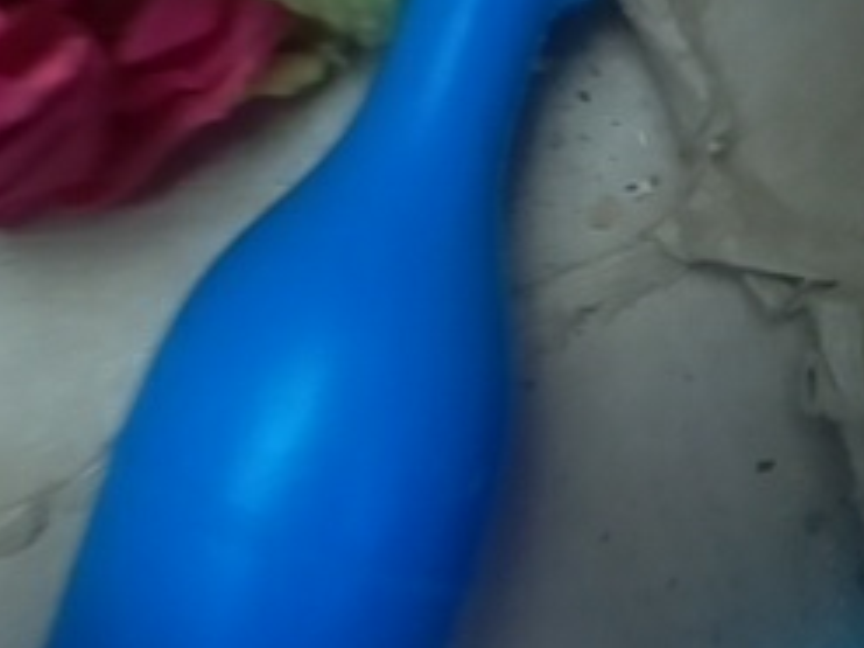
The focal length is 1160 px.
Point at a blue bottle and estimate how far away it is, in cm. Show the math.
Pixel: (281, 544)
Opposite edges: (116, 448), (467, 579)
Apparent span = √((467 − 116)² + (579 − 448)²) = 375 px
Actual span ≈ 3.3 cm
Distance from the camera = focal length × actual span ÷ apparent span = 1160 × 3.3 ÷ 375 = 10.2 cm
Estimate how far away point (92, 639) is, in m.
0.10
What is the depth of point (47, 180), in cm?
11.0
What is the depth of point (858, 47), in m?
0.11
